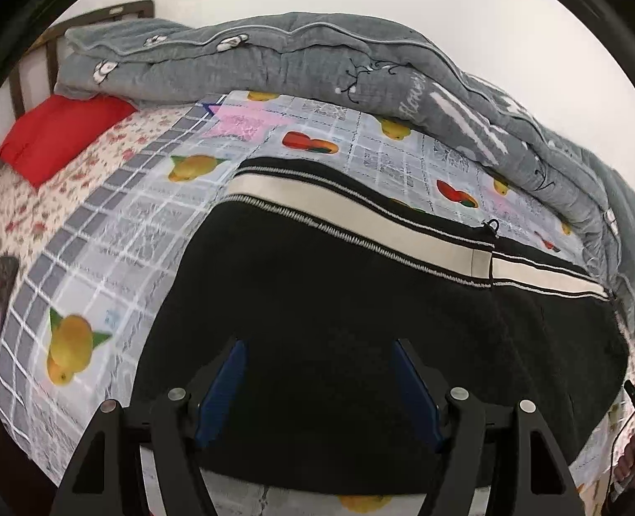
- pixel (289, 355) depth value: 13.6 centimetres
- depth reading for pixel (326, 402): 12.4 centimetres
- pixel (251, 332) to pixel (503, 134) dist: 50.9 centimetres
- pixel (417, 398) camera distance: 7.5 centimetres
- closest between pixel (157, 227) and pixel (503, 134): pixel (157, 227)
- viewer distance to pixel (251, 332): 13.9 centimetres
